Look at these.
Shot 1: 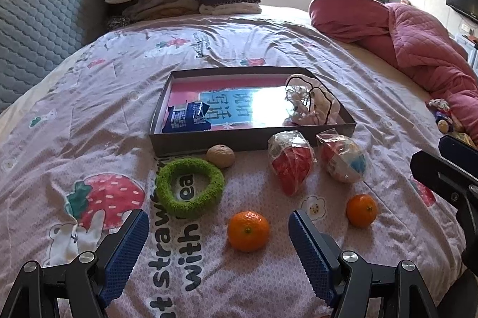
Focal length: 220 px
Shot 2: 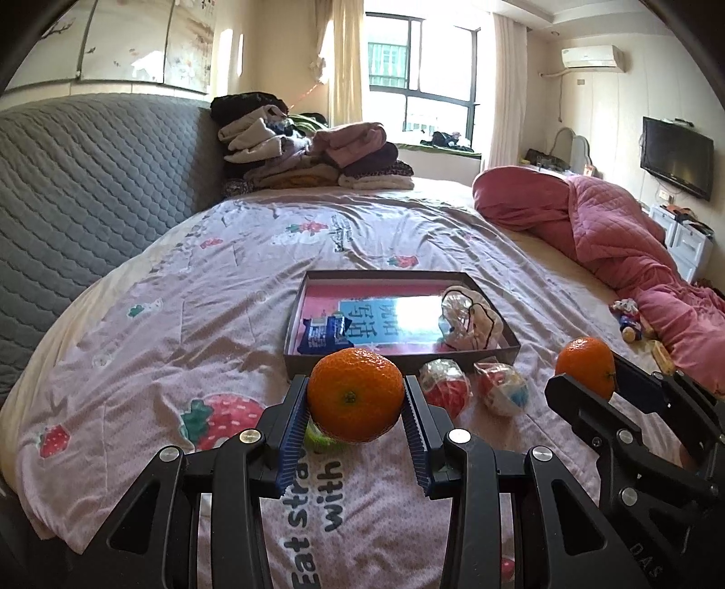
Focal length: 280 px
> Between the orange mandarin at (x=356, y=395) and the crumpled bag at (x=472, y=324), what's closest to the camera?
The orange mandarin
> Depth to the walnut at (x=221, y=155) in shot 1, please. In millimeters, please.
255 millimeters
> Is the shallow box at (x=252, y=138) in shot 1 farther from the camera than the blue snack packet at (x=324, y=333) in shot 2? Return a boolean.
False
